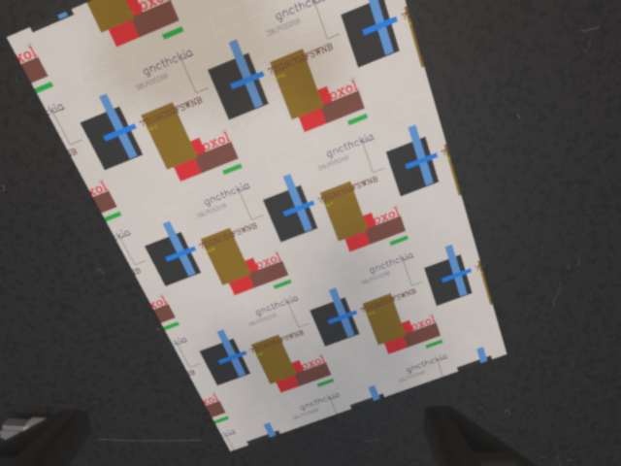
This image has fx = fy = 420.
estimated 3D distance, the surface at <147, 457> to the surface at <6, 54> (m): 0.277
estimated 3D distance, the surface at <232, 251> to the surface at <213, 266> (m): 0.016
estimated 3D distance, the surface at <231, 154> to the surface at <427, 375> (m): 0.201
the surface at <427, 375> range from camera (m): 0.298
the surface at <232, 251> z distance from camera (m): 0.268
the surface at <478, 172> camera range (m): 0.261
